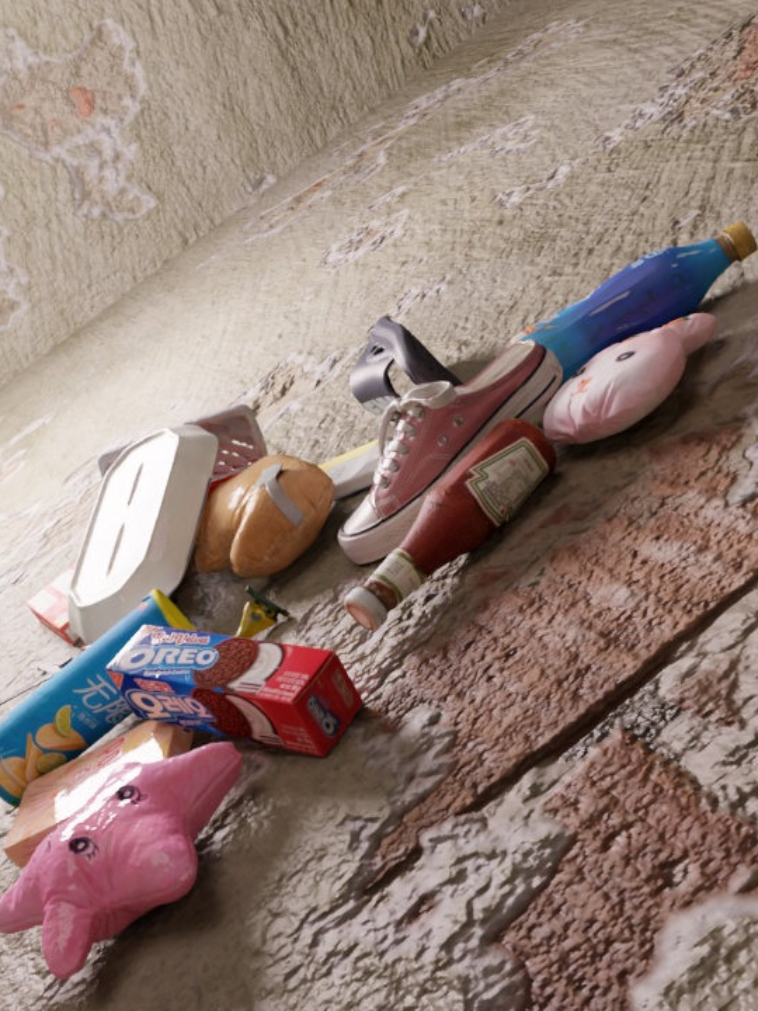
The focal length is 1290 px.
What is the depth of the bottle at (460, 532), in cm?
98.9
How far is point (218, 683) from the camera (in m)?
0.924
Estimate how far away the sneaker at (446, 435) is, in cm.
108.0
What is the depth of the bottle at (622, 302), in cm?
111.0
